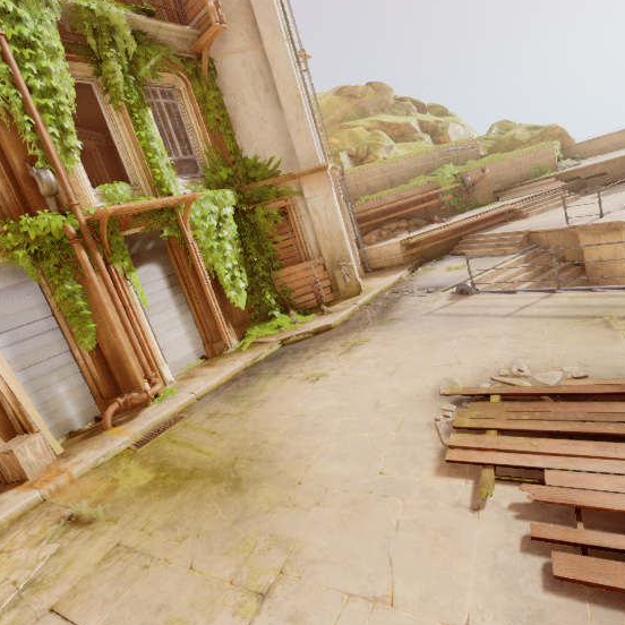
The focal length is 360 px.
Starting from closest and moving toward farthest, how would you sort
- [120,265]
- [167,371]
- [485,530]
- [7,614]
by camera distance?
1. [485,530]
2. [7,614]
3. [120,265]
4. [167,371]

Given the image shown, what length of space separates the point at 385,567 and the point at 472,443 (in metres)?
1.72

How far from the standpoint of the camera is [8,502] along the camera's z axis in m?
6.51

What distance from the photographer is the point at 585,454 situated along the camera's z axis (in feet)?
11.9

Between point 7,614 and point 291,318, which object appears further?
point 291,318

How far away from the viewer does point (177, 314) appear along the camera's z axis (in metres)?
10.3

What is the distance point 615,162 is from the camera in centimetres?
1595

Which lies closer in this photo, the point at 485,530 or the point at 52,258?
the point at 485,530

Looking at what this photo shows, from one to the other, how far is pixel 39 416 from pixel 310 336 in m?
6.24

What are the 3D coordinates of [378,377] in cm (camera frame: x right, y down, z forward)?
(126, 121, 684)

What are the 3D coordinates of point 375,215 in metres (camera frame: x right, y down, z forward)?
(3.07, -4.72, 17.20)

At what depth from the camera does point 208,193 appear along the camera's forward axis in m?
10.6

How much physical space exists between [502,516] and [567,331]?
4.20 metres

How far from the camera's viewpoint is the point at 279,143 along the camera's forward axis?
38.1 feet

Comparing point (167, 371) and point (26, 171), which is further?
point (167, 371)

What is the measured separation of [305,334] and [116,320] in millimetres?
4655

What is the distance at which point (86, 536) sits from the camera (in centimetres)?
526

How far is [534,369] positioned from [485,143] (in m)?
23.9

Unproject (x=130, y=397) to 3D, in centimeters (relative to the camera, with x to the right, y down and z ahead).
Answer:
(-394, 184, 825)

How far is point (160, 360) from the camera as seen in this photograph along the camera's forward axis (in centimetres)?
980

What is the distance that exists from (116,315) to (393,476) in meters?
7.24

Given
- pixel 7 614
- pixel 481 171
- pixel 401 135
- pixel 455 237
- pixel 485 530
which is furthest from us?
pixel 401 135

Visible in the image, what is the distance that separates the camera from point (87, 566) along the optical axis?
4.70 m
